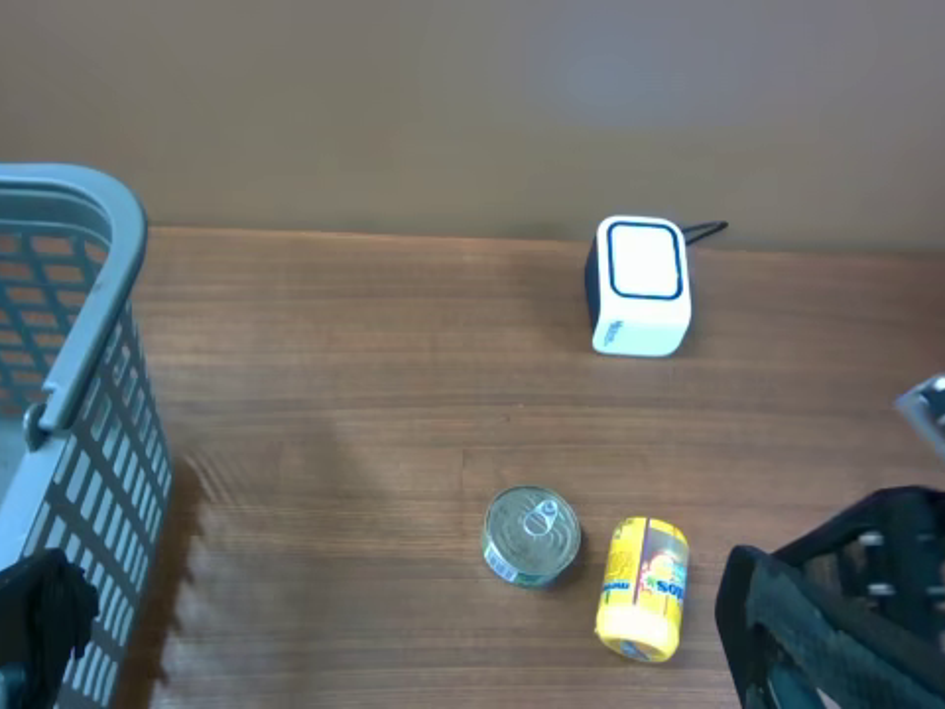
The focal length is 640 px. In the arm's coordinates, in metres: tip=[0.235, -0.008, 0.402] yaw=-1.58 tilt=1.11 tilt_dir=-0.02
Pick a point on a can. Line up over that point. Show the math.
Can: pixel (646, 568)
Spot straight below the gripper: below the picture
Offset right in the picture ≈ 0.191 m
Offset up in the picture ≈ 0.131 m
Picture right, in the arm's axes = (cos(yaw), sin(yaw)) = (cos(-1.58), sin(-1.58)) = (-0.009, -1.000)
Picture up, in the arm's axes = (-sin(yaw), cos(yaw)) = (1.000, -0.009)
Move = offset right × picture right + offset up × picture up = 0.191 × (-0.009, -1.000) + 0.131 × (1.000, -0.009) = (0.129, -0.192) m
Target = tip + move = (0.235, -0.008) + (0.129, -0.192) = (0.364, -0.200) m
Distance to move = √(0.129² + (-0.192)²) = 0.231 m
Lined up before the move (within 0.02 m)? 0.231 ≥ 0.02, so no
